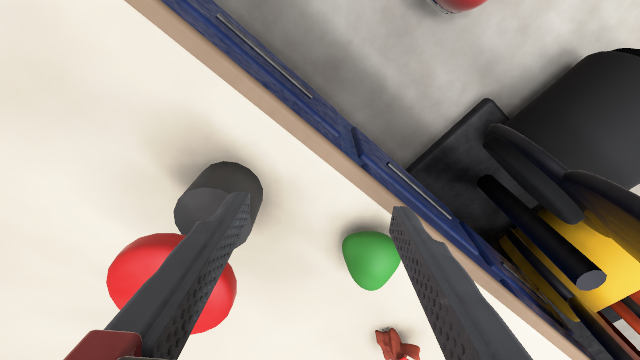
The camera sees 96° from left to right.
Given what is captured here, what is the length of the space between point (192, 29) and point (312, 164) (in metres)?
0.20

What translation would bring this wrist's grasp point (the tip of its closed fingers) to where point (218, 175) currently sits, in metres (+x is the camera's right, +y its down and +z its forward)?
(-0.120, -0.024, 0.176)

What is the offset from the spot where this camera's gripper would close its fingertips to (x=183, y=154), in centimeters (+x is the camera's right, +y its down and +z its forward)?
(-17.7, -5.2, 20.9)

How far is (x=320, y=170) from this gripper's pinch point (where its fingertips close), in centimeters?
21.9

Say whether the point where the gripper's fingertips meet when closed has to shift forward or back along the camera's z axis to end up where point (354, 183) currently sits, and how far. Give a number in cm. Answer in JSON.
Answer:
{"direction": "forward", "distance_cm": 22.7}

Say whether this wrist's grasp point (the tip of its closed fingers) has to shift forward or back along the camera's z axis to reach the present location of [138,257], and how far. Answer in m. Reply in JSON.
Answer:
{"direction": "forward", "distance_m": 0.051}

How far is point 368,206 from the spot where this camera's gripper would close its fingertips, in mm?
251

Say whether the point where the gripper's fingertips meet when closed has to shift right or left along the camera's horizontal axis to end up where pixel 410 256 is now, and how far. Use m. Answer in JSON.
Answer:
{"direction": "right", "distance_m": 0.040}

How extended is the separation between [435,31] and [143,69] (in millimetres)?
1097

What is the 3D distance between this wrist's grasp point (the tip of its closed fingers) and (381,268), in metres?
0.24

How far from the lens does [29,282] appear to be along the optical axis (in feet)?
1.59

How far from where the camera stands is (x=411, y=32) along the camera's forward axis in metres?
1.11

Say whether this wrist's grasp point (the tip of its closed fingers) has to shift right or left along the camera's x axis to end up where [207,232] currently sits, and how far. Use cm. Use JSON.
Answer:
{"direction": "left", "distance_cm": 4.6}

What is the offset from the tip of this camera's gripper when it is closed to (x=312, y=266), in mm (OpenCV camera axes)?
(-12, 118, 293)

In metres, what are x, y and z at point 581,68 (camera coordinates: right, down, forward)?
(0.898, -0.383, 0.999)

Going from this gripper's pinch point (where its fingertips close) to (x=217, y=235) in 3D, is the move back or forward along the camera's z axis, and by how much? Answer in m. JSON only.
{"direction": "back", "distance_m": 0.049}

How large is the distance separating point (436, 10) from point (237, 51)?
29.67 inches

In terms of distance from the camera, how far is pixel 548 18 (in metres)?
1.08

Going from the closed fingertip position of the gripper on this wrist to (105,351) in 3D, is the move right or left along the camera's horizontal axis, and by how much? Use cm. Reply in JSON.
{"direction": "left", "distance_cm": 4.7}

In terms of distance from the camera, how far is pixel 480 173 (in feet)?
4.29
